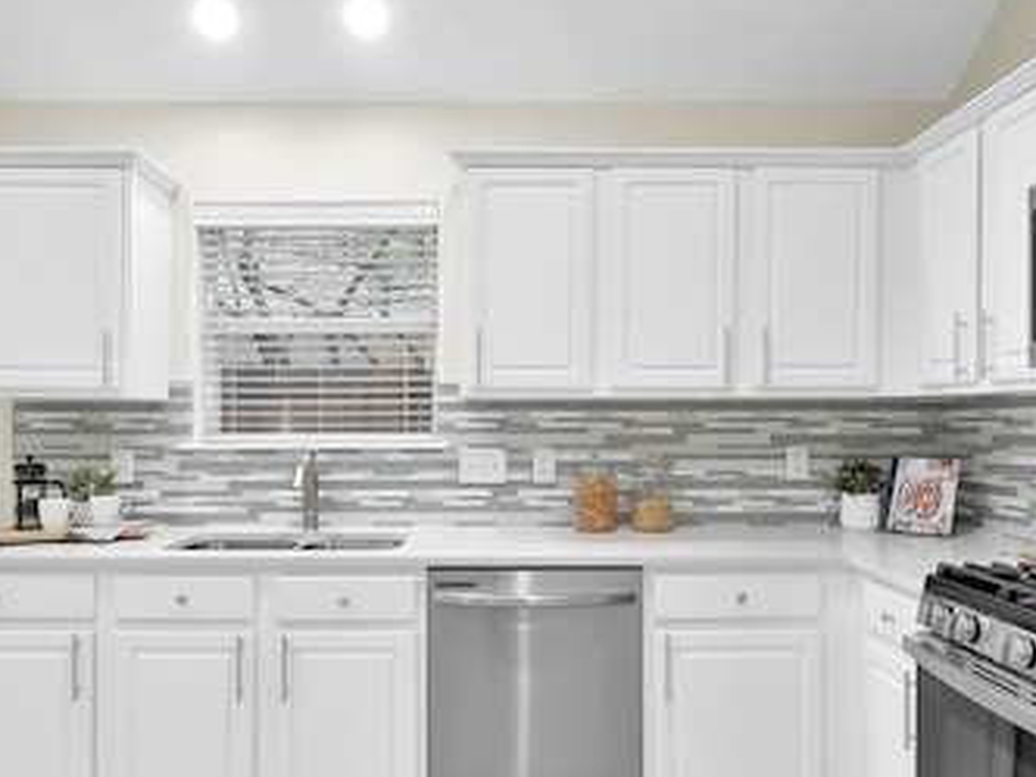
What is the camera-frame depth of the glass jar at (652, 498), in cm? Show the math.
Edge pixels: (651, 453), (651, 533)
Real size across the line of sight ~ 28.5 cm
Size in pixels = 533 - 453 = 80 px
Focal length ~ 1160 px
Depth = focal length * real size / size in pixels = 1160 * 28.5 / 80 = 413.2 cm
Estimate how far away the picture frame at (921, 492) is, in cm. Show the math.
Edge pixels: (922, 457), (922, 536)
Real size across the line of sight ~ 26.5 cm
Size in pixels = 536 - 457 = 79 px
Depth = focal length * real size / size in pixels = 1160 * 26.5 / 79 = 389.1 cm
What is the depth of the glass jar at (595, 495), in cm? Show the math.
Edge pixels: (596, 464), (596, 533)
Real size across the line of sight ~ 23.5 cm
Size in pixels = 533 - 464 = 69 px
Depth = focal length * real size / size in pixels = 1160 * 23.5 / 69 = 395.1 cm
